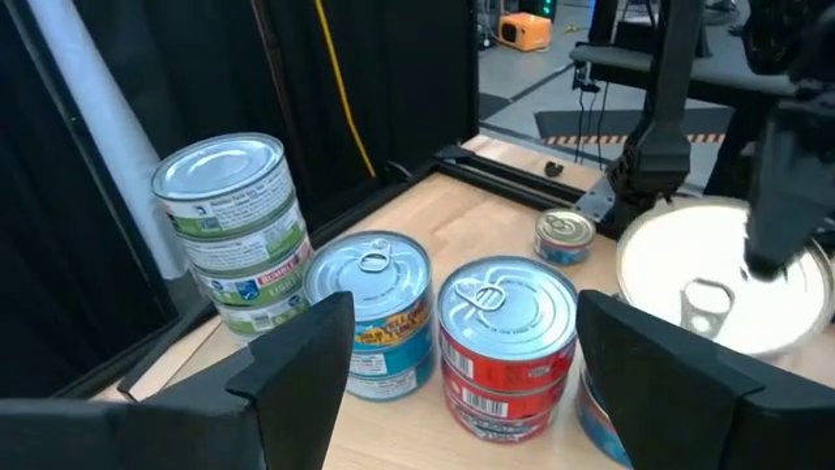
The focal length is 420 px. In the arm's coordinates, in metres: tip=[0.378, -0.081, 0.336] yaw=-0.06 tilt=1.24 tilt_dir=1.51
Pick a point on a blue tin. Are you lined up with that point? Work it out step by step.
Blue tin: pixel (372, 313)
Spot straight below the gripper: below the picture
Error right in the picture ≈ -0.041 m
Error up in the picture ≈ 0.100 m
Picture right, in the arm's axes = (cos(yaw), sin(yaw)) = (cos(-0.06), sin(-0.06)) = (0.998, -0.060)
Picture up, in the arm's axes = (-sin(yaw), cos(yaw)) = (0.060, 0.998)
Move = error right * picture right + error up * picture up = -0.041 * (0.998, -0.060) + 0.100 * (0.060, 0.998) = (-0.035, 0.102) m
New position = tip + move = (0.378, -0.081) + (-0.035, 0.102) = (0.343, 0.021) m
Length of the move = sqrt((-0.035)^2 + 0.102^2) = 0.108 m
Lined up (within 0.02 m)? 0.108 >= 0.02, so no
